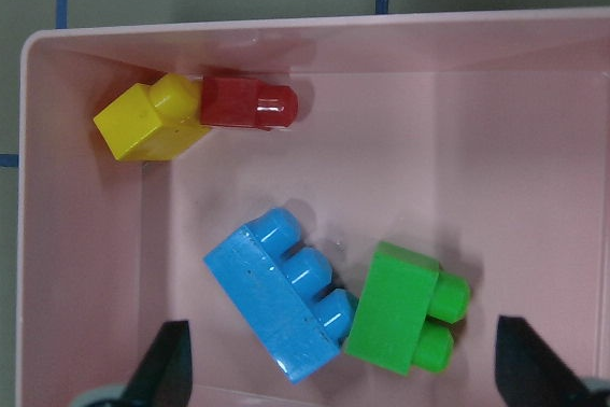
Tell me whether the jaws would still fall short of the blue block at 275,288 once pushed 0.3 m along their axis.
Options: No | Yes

No

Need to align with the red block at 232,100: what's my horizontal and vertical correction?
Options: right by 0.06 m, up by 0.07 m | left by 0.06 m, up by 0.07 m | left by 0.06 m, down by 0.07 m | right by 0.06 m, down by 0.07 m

left by 0.06 m, up by 0.07 m

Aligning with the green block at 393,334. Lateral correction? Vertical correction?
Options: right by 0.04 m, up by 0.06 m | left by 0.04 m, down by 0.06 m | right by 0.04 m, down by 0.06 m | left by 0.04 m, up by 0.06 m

right by 0.04 m, down by 0.06 m

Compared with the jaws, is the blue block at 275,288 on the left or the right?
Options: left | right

left

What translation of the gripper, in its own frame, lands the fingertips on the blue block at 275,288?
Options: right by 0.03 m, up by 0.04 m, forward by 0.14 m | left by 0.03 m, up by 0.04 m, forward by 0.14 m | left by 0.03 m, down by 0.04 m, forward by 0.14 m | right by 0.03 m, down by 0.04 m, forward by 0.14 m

left by 0.03 m, down by 0.04 m, forward by 0.14 m

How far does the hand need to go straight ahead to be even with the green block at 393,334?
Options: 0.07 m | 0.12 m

0.12 m

